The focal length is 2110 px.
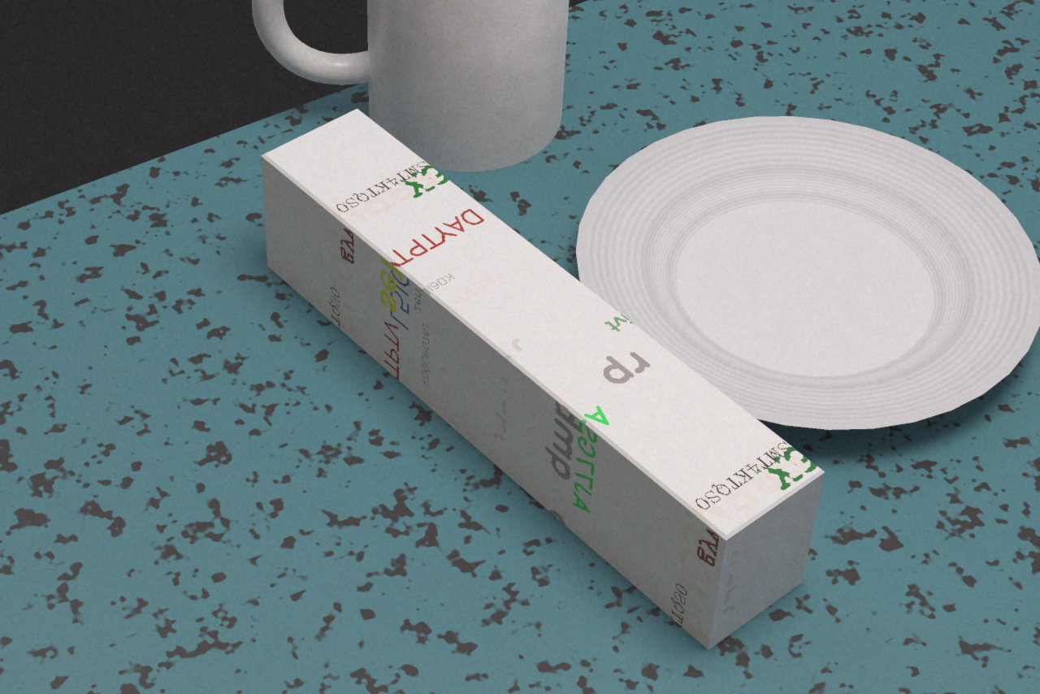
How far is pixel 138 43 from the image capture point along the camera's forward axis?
1.93 metres

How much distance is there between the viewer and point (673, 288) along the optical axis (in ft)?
2.12

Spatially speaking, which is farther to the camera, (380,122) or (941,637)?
(380,122)

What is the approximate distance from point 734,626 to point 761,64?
25.2cm

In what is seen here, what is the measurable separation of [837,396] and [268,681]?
0.18m

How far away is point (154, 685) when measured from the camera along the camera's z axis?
1.763ft

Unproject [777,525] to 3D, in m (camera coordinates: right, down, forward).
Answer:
(0.065, 0.045, 0.536)

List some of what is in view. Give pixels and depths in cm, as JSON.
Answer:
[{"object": "plate", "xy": [815, 269], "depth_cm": 65.5}]

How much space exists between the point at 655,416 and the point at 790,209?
0.490 feet

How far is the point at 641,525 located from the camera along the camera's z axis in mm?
549

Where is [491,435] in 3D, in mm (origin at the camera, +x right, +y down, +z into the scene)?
(-8, 25, 589)

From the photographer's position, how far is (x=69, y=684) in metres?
0.54

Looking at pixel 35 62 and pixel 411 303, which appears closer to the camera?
pixel 411 303

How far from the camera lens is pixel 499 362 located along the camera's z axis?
0.57m

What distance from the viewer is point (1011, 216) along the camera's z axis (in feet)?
2.17

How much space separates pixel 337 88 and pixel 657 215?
1.26 meters

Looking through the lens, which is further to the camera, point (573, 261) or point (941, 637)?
point (573, 261)

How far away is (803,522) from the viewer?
1.793 feet
